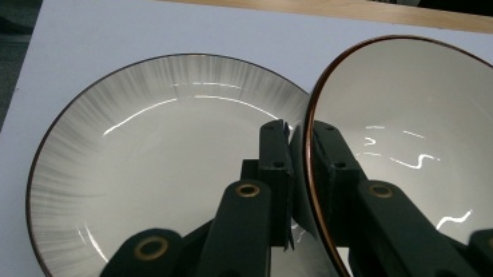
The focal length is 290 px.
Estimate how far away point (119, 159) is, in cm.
17.4
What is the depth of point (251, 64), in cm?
21.8
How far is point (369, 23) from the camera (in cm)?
37.9
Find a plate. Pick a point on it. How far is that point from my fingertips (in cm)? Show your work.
Where the fingertips would meet: pixel (293, 145), depth ≈ 11.2 cm
Plate: pixel (147, 143), depth ≈ 18.6 cm
Forward = object depth − fingertip depth = 18.6 − 11.2 = 7.4 cm
Right of the fingertips ≈ -8.7 cm
Down from the fingertips ≈ 0.4 cm
Straight-line distance = √(forward² + right² + down²) = √(7.4² + (-8.7)² + 0.4²) = 11.4 cm
